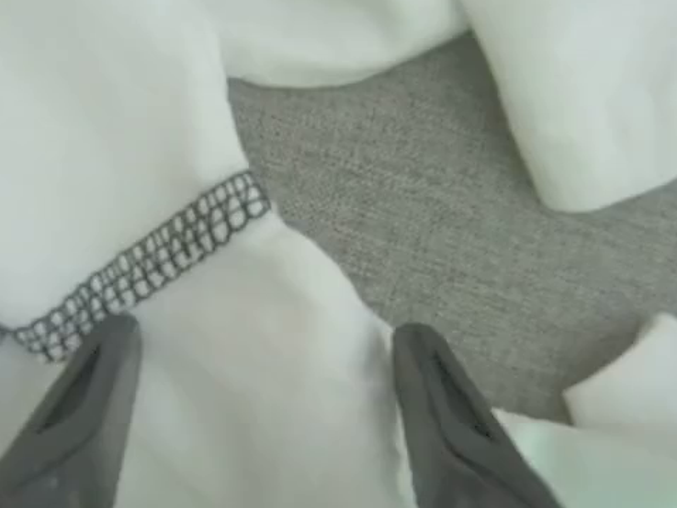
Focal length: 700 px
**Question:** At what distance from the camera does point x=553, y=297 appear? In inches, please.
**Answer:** It's about 5.1 in away.

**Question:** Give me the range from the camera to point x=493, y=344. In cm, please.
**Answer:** The camera is 12.6 cm from point x=493, y=344.

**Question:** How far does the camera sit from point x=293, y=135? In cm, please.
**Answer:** About 11.8 cm.

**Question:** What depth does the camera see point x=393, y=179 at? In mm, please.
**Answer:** Depth: 122 mm.

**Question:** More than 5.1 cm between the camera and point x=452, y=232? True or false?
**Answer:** True.

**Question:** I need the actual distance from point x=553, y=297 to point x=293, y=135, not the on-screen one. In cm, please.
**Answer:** Somewhere around 5.5 cm.

